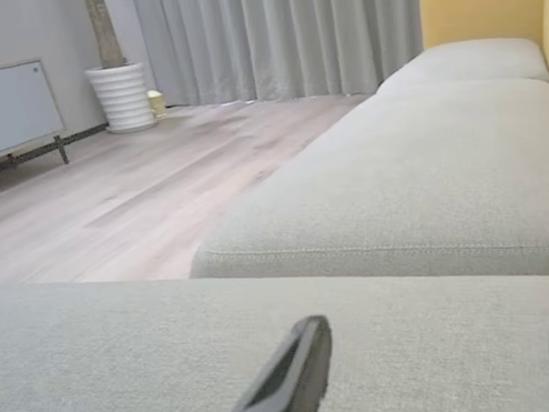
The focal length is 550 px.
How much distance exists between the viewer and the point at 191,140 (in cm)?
329.5

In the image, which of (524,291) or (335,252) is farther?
(335,252)

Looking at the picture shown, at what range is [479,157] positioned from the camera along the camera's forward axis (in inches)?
32.03

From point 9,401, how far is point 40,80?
2847mm

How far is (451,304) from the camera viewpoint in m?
0.418

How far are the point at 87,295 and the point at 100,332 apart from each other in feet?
0.374

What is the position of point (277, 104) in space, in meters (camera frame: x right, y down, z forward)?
(0.041, -0.679, 4.008)

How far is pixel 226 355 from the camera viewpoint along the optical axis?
16.35 inches

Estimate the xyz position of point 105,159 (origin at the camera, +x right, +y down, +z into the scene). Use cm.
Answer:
(-81.8, -21.6, 316.3)

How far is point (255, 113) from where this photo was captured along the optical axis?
12.408 feet

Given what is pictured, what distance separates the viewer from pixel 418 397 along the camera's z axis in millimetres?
314

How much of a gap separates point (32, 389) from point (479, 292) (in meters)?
0.345

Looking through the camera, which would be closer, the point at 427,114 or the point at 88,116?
the point at 427,114

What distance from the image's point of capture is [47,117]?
307.1 cm

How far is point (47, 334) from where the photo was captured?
53.1 centimetres

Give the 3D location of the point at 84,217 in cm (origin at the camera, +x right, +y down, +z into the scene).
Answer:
(-66.1, 5.4, 224.8)

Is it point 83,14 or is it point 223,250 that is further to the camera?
point 83,14

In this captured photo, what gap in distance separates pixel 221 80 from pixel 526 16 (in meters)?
2.387

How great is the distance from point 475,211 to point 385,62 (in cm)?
338.4

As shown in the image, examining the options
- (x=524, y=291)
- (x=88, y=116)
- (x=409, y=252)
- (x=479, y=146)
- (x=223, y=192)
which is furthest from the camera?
(x=88, y=116)

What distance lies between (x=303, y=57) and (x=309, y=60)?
0.049 meters

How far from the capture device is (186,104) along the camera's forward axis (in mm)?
4552

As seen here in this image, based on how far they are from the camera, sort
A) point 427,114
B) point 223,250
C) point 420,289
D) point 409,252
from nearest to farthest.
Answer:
point 420,289, point 409,252, point 223,250, point 427,114
